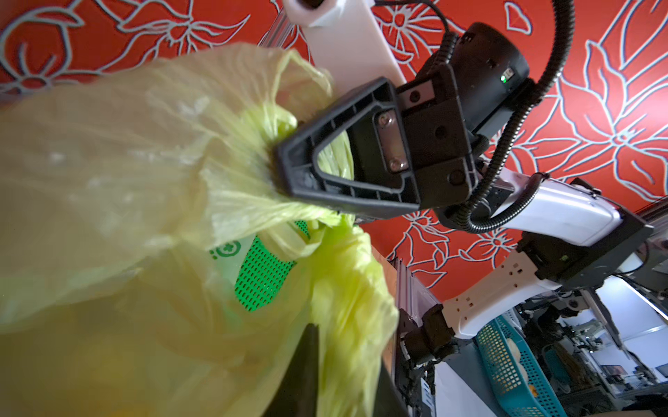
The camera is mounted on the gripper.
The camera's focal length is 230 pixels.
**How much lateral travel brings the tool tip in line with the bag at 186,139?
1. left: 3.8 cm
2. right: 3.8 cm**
1

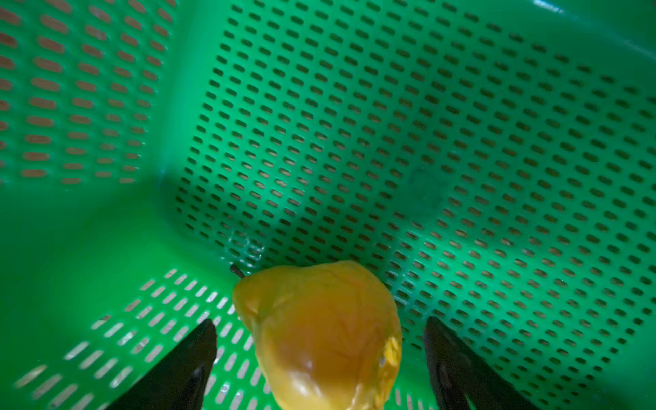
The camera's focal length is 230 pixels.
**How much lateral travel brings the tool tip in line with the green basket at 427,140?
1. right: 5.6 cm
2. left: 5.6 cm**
1

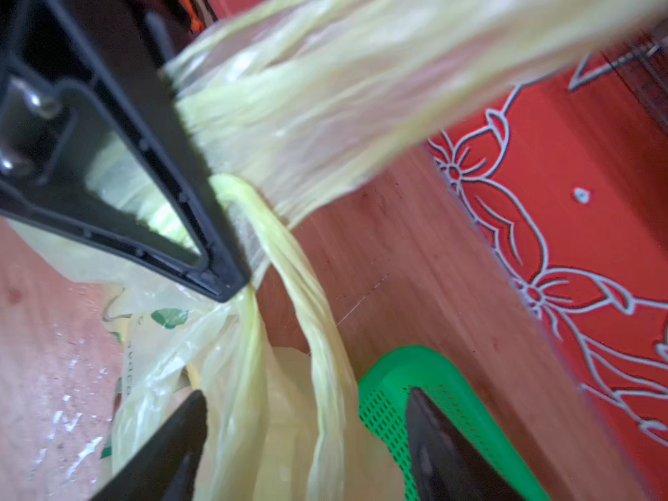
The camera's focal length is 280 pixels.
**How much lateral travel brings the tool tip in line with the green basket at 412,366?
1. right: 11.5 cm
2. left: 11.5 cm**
1

